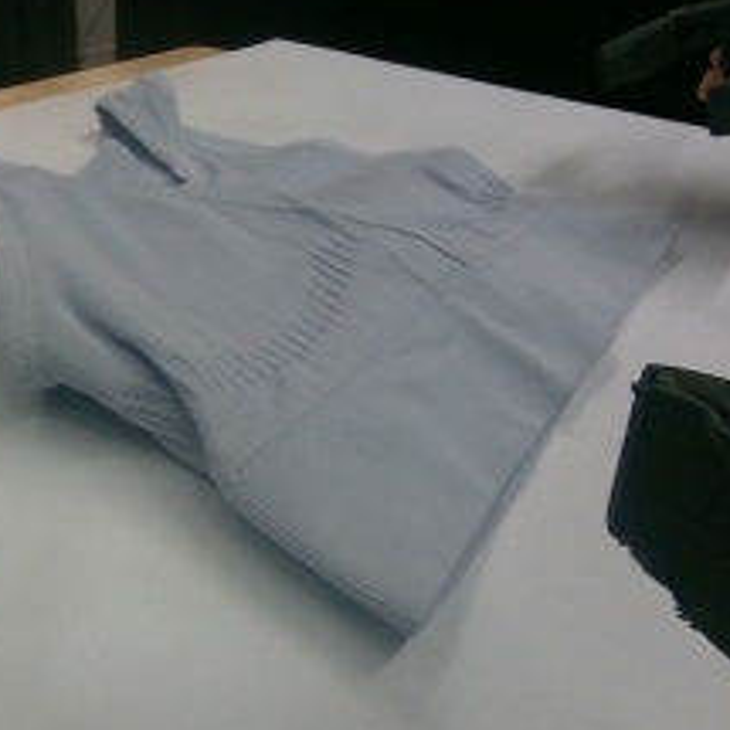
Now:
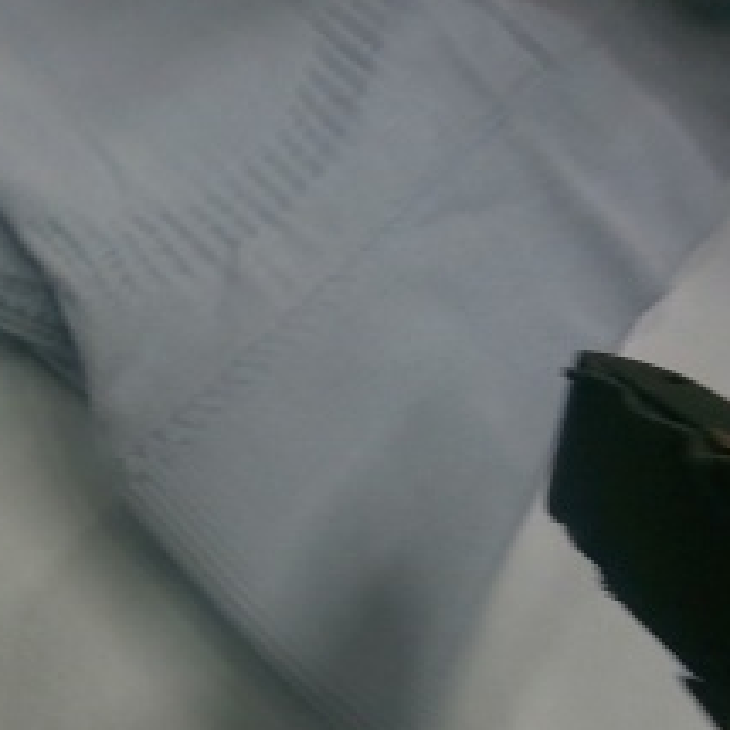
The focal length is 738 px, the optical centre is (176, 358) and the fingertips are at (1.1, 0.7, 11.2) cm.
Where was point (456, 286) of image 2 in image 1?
[423, 391]
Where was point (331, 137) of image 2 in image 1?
[330, 313]
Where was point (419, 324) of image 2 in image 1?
[402, 412]
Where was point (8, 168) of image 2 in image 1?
[146, 331]
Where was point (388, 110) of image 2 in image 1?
[364, 296]
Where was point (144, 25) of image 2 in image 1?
[209, 261]
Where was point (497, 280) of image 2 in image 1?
[450, 387]
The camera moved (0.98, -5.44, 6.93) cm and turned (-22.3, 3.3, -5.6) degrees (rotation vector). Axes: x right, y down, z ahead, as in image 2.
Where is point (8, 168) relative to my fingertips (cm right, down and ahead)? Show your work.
In image 1: (146, 331)
Lens distortion: small
Corrected for the turn = (146, 331) rotated by (22.3, -3.3, 5.6) degrees = (116, 17)
Parallax in y = 17 − 168 = -151 px
Pixels from centre = 17 − 358 = -341 px
Depth = (focal length × move down − pixels from centre × move ahead) / parallax = (738 × (-5.44) − (-341) × 6.93) / (-151) = (-4014.72 − (-2363.13)) / (-151) = -1651.59 / (-151) = 10.9 cm
Right of the camera = (x − centre x) × depth / focal length = (8 − 176) × 10.9 / 738 = -2.5 cm
Down from the camera = (y − centre y) × depth / focal length = (168 − 358) × 10.9 / 738 = -2.8 cm
Offset = (right, down, depth) − fingertips = (-2.5, -2.8, 10.9) − (1.1, 0.7, 11.2) = (-3.6, -3.5, -0.3) cm
Between the fingers? no
